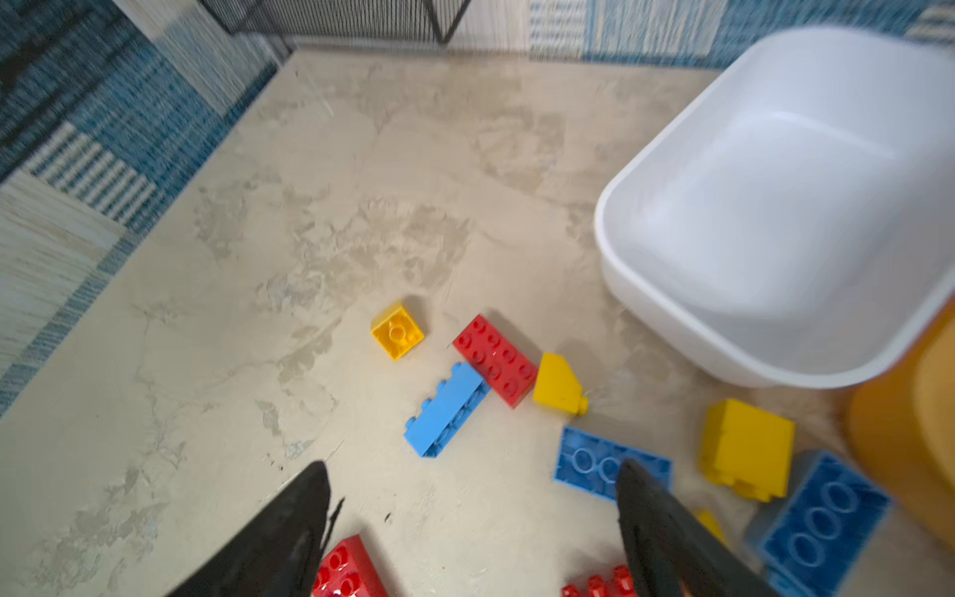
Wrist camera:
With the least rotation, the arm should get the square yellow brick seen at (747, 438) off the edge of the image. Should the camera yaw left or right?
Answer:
left
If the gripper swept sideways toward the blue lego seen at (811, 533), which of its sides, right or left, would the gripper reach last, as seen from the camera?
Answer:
right
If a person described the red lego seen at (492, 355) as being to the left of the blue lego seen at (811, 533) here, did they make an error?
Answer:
no
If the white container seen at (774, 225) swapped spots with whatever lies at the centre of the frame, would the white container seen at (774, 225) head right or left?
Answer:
left
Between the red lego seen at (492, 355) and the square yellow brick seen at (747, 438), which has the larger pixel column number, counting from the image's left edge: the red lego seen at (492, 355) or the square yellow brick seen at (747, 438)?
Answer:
the square yellow brick
